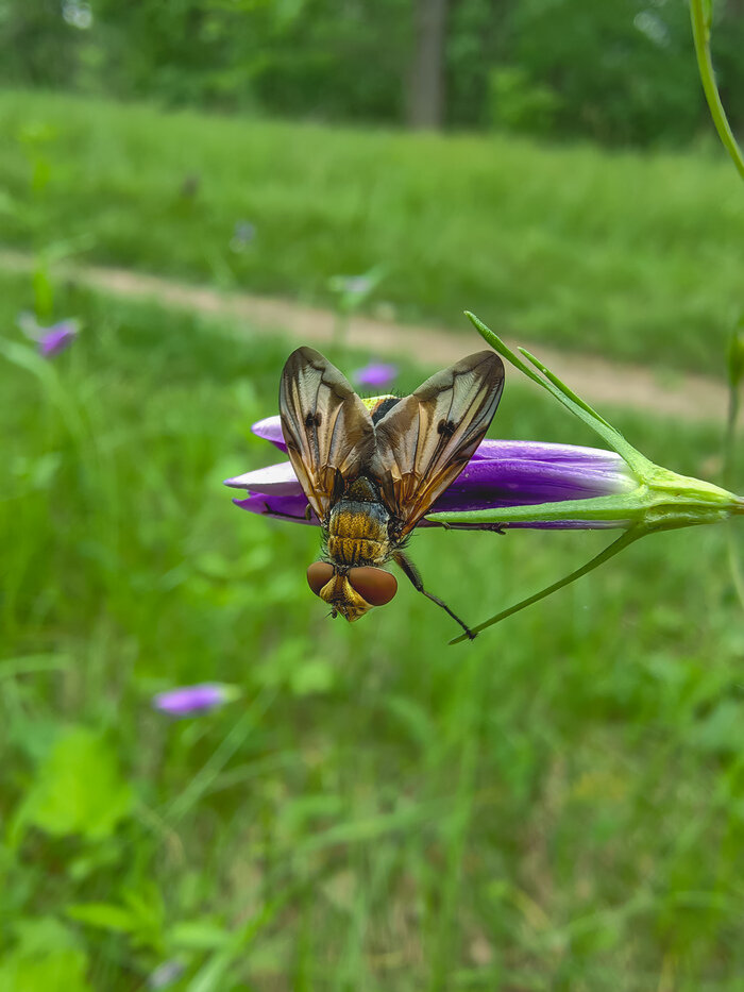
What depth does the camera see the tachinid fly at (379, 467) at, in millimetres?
65
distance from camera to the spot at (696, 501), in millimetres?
64
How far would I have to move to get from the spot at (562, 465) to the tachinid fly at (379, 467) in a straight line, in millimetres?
10
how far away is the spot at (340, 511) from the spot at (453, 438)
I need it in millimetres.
7
